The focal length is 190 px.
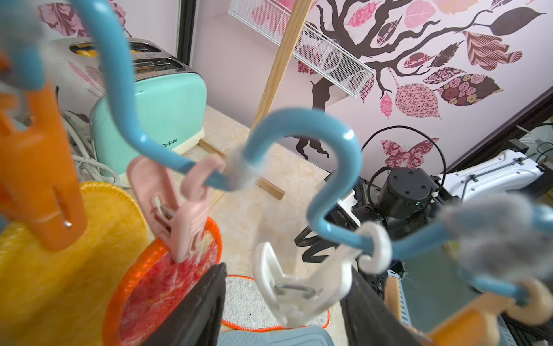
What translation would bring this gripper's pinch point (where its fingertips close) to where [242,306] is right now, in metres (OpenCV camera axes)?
(-0.063, 0.176, 0.237)

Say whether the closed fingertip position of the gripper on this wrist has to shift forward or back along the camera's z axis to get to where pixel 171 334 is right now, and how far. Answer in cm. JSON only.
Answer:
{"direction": "back", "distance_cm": 3.8}

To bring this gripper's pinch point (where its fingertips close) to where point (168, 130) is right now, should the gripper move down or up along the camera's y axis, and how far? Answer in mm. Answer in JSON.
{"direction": "up", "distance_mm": 123}

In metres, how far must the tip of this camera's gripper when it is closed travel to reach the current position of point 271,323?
0.31

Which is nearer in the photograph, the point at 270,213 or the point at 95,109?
the point at 95,109

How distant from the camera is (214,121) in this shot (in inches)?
26.29

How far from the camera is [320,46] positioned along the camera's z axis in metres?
0.58

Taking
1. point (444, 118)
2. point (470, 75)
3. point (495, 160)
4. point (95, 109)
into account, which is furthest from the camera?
point (444, 118)

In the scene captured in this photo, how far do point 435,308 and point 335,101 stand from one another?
0.62 m

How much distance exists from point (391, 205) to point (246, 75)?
0.60 meters

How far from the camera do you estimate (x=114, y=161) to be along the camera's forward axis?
0.34 m

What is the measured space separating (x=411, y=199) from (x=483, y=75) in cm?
52.8

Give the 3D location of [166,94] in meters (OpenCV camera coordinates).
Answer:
(-0.215, -0.128, 0.372)

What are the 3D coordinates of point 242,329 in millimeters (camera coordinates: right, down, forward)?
(-59, 248, 311)

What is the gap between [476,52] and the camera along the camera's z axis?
515 mm

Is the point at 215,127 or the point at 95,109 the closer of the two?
the point at 95,109

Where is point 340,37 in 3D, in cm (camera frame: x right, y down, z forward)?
(18.1, -35.1, 56.5)

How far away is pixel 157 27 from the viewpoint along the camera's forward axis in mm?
553

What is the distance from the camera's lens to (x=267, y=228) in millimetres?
466

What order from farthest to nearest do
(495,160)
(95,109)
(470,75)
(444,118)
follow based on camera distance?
(444,118), (470,75), (495,160), (95,109)

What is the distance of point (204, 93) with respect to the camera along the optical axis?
47.4 cm

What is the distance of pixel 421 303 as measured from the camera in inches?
19.74

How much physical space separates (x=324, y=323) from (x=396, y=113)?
606 millimetres

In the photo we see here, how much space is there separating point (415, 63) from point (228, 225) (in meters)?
0.66

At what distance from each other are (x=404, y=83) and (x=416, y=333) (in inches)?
26.79

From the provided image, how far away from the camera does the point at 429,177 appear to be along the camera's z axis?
1.034 ft
